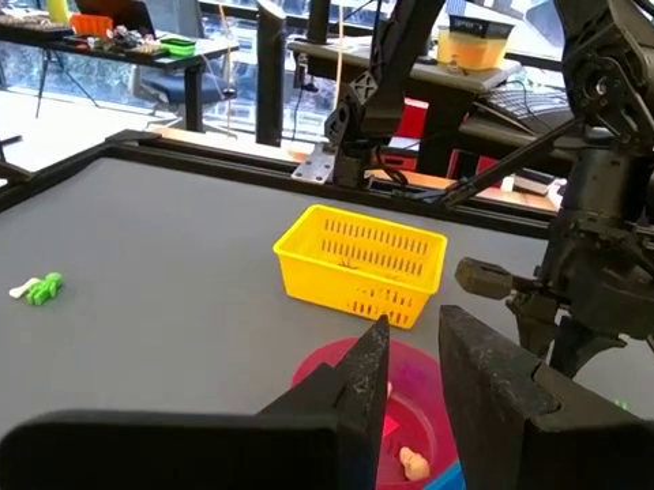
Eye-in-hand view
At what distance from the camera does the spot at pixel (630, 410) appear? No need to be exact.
around 0.36 metres
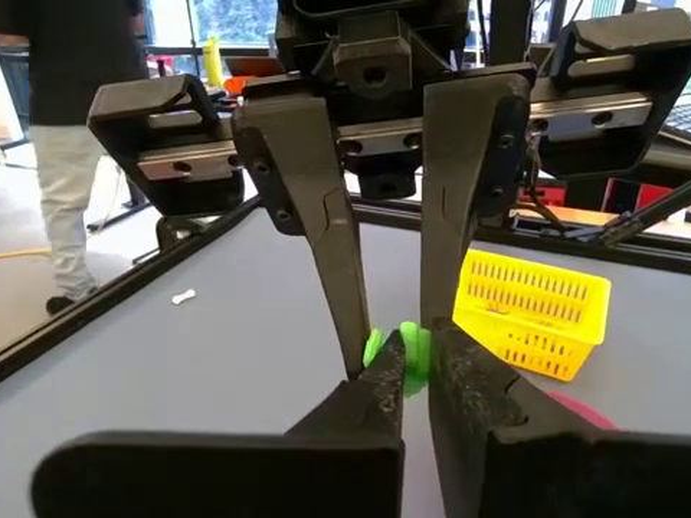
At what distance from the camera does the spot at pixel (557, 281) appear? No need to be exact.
around 0.47 metres
